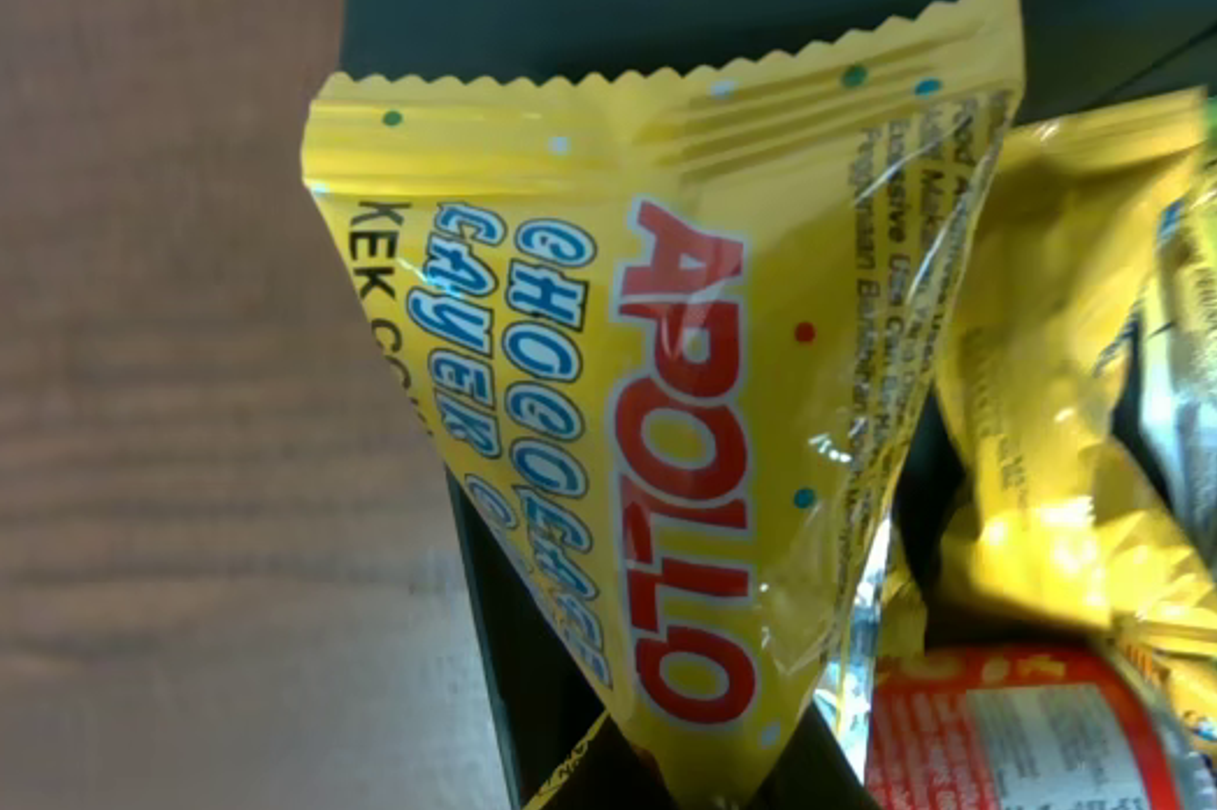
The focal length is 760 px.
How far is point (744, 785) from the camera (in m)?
0.07
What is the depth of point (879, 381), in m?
0.08
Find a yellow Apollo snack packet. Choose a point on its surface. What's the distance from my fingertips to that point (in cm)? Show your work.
Where the fingertips would meet: pixel (704, 673), depth ≈ 9.5 cm
Yellow Apollo snack packet: pixel (1069, 553), depth ≈ 14.3 cm
Forward = object depth − fingertip depth = 14.3 − 9.5 = 4.8 cm
Right of the fingertips ≈ 6.9 cm
Down from the fingertips ≈ -0.6 cm
Total distance = √(forward² + right² + down²) = √(4.8² + 6.9² + (-0.6)²) = 8.4 cm
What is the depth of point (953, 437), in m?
0.15
